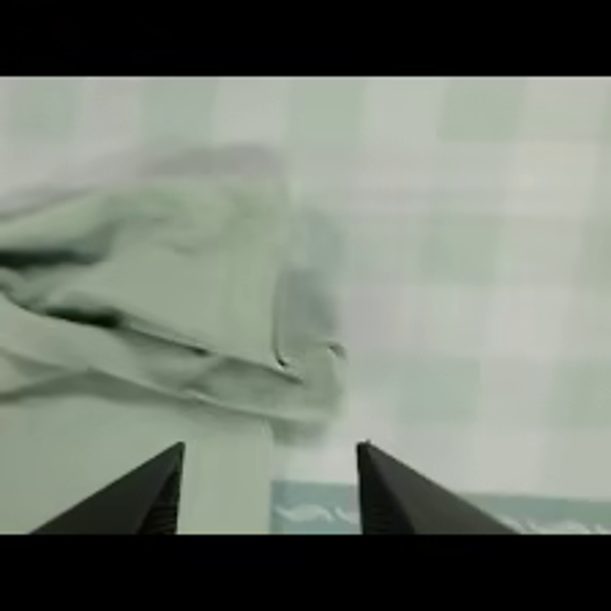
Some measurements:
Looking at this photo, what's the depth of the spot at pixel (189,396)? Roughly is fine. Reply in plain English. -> The depth is 14 in.
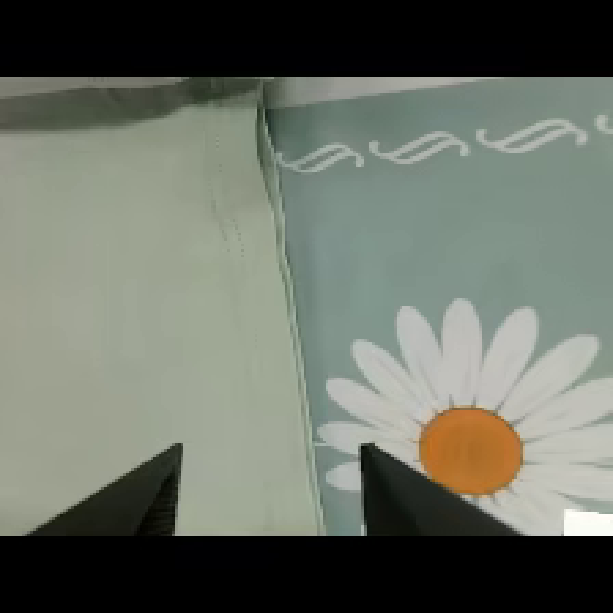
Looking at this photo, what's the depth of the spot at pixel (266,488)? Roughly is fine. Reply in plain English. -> The depth is 11 in.
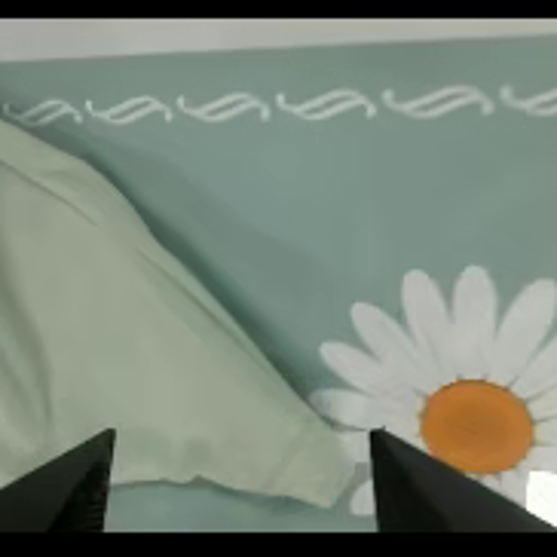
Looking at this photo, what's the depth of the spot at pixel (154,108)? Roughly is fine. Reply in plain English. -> The depth is 10 in.
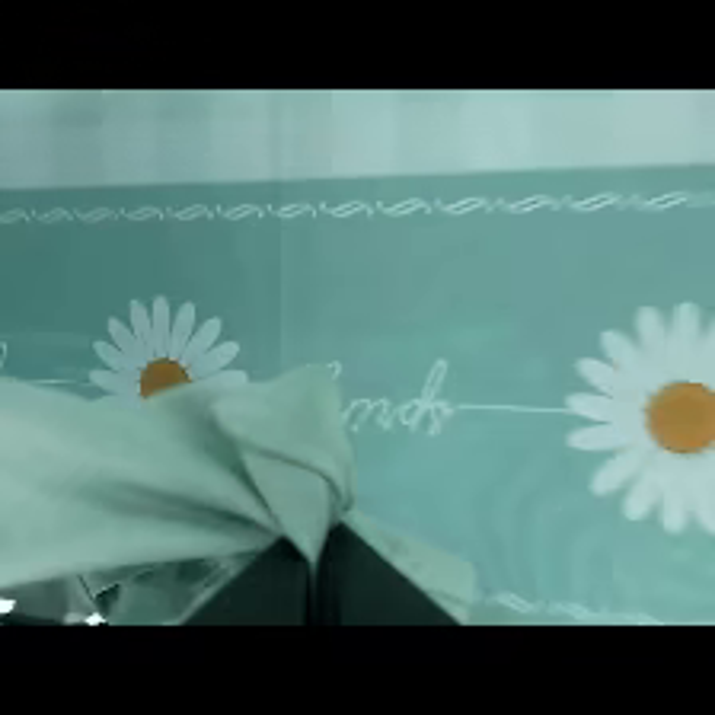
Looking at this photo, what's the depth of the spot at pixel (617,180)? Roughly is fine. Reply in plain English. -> The depth is 15 in.
